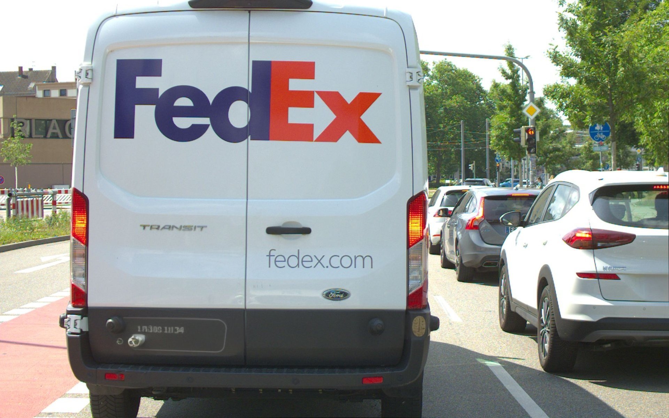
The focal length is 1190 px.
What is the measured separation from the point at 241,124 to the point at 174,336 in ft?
3.78

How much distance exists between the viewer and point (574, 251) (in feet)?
30.3

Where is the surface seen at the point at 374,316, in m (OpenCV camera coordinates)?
(0.22, 0.58, 6.24)

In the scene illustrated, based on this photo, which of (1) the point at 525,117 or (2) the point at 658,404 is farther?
(1) the point at 525,117

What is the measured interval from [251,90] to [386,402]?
6.80 ft

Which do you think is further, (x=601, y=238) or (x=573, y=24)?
(x=573, y=24)

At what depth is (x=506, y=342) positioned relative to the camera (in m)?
11.7

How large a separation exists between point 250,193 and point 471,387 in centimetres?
345

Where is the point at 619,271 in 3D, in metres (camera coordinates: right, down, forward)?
(2.14, 0.50, 8.89)

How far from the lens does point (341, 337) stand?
619cm

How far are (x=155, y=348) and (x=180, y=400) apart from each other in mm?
1018

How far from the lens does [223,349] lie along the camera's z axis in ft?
20.6

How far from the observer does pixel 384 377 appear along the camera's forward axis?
20.3 feet

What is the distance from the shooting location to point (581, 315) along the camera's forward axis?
8.98 metres

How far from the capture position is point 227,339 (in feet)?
20.4

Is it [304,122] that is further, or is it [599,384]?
[599,384]

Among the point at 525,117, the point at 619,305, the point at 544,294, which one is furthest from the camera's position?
the point at 525,117

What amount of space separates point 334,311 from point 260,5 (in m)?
1.64

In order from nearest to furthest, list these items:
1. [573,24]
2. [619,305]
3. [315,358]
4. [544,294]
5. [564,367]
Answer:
[315,358]
[619,305]
[564,367]
[544,294]
[573,24]

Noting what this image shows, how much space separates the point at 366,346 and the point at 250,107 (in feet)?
4.52

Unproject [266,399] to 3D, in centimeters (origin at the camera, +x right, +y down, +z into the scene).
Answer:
(-40, 117, 723)

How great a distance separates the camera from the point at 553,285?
9955 millimetres

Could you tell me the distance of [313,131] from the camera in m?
6.28
